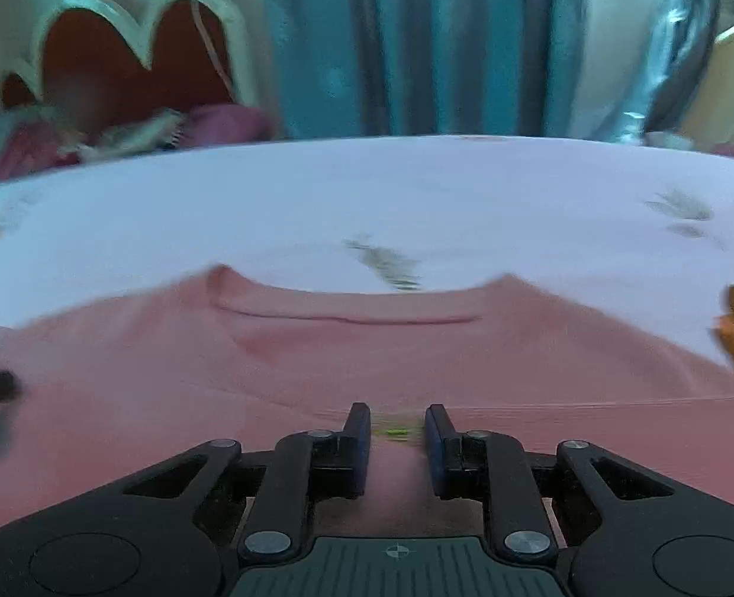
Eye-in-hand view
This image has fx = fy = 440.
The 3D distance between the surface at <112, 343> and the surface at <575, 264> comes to 29 centimetres.
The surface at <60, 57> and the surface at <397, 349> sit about 187 centimetres from each other.
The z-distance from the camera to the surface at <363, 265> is 27 centimetres.
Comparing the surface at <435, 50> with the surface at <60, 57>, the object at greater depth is the surface at <60, 57>.
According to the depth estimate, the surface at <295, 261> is 28 centimetres from the camera.
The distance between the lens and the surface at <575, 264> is 25 centimetres.
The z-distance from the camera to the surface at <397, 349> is 22 centimetres.
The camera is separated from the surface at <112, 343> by 24 centimetres.
